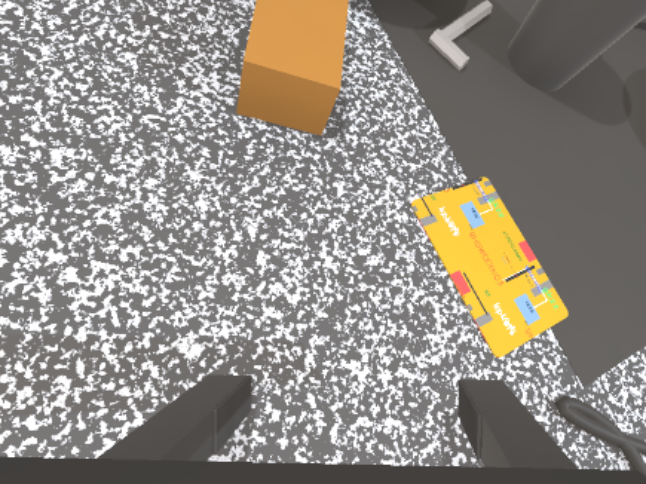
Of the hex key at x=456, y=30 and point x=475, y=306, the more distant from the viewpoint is the hex key at x=456, y=30.
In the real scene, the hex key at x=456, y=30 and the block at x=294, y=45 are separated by 5.1 inches, point to point.
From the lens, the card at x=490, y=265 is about 8.9 inches away.
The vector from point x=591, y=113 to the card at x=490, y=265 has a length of 6.2 inches.
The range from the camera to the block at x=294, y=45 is 8.1 inches.
